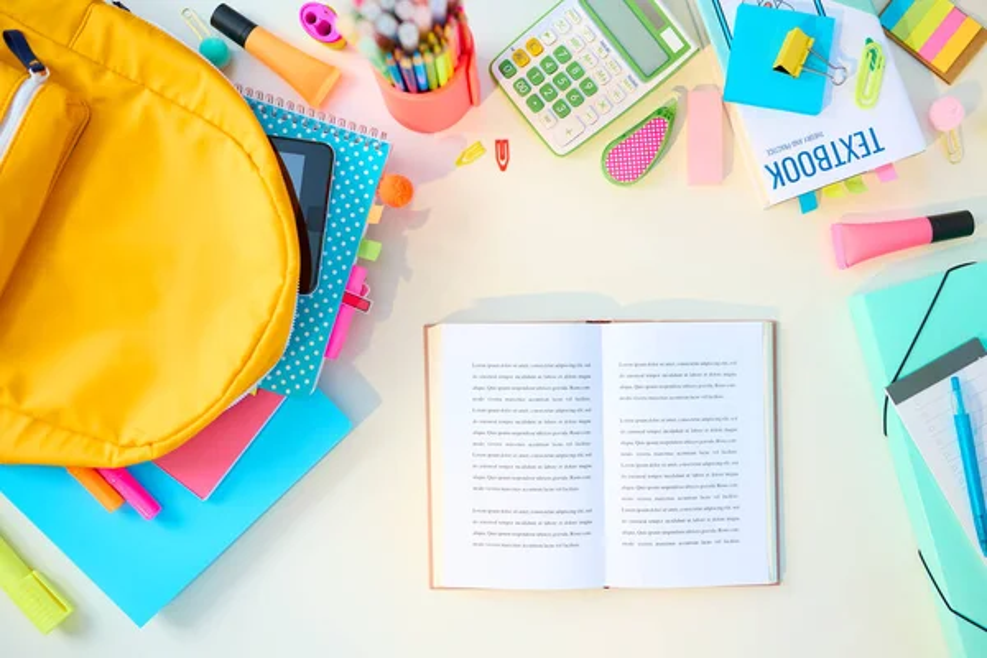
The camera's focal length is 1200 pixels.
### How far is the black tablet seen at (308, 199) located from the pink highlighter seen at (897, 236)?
~47.5 cm

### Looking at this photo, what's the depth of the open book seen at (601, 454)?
~98.0 cm

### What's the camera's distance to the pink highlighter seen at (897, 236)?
~97.5 cm

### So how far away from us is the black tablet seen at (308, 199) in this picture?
~95.3 cm

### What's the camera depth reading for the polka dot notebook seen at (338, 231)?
~95.6 cm

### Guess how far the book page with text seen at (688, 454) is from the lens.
~98.3 cm

